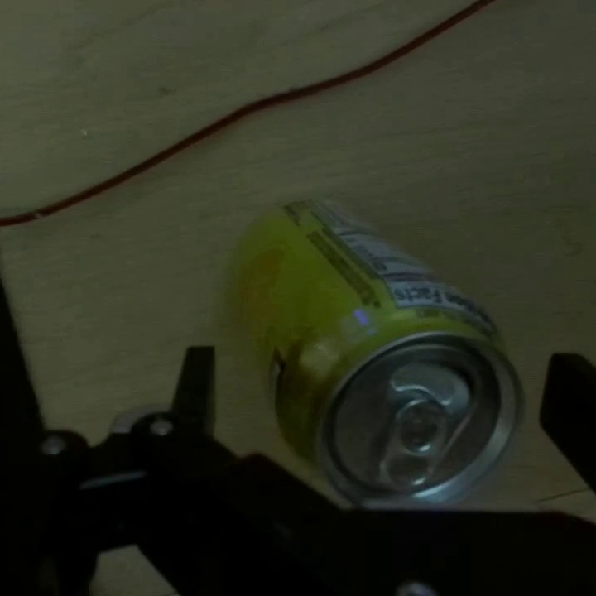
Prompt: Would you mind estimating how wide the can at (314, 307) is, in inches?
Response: 2.3 inches.

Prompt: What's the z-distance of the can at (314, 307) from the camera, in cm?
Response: 16.4 centimetres.

